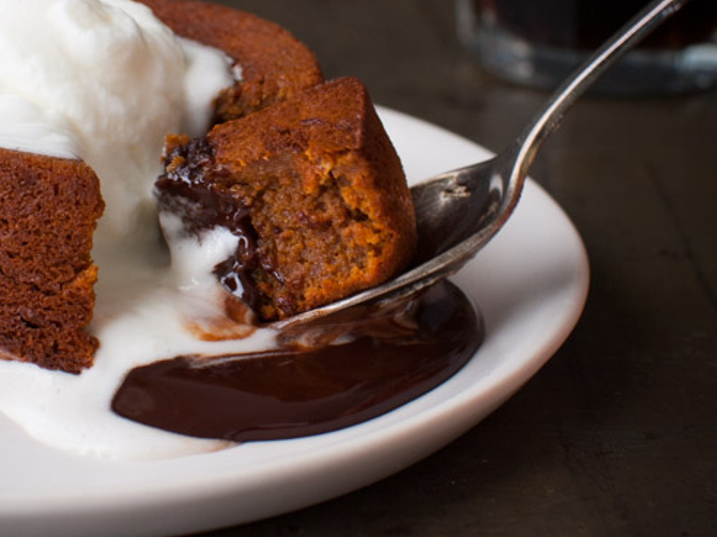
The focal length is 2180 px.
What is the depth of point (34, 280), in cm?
32.1
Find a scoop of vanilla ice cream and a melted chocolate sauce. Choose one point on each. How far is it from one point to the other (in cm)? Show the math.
Scoop of vanilla ice cream: at (72, 86), depth ≈ 33.4 cm
Melted chocolate sauce: at (308, 377), depth ≈ 31.2 cm
Difference across the image ≈ 5.6 cm
Depth difference = 33.4 − 31.2 = 2.2 cm
Distance = √(difference across the image² + depth difference²) = √(5.6² + 2.2²) = 6.0 cm
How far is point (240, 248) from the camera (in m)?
0.329
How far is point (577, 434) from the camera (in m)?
0.321
